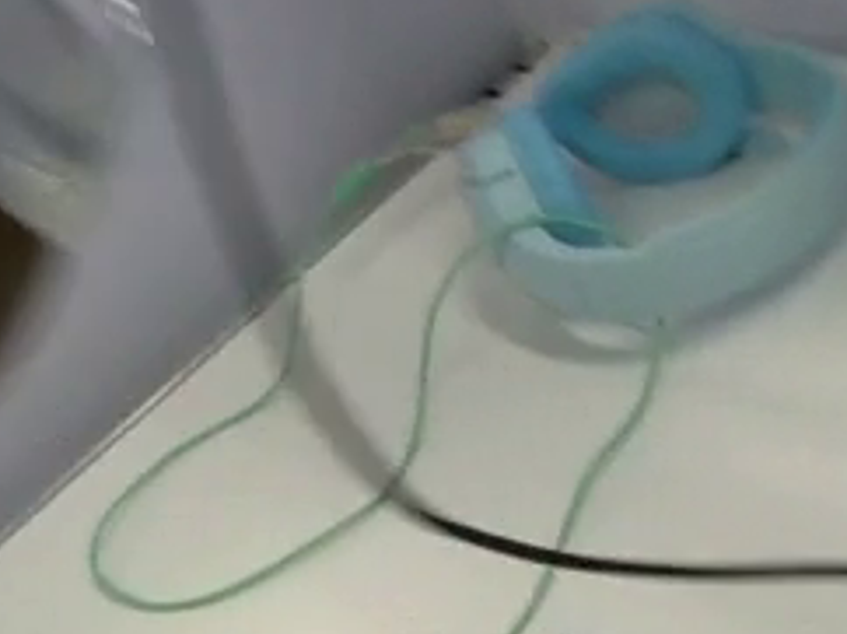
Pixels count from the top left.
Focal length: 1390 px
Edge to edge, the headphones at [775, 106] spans 184 millimeters.
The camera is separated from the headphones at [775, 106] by 713 millimeters.
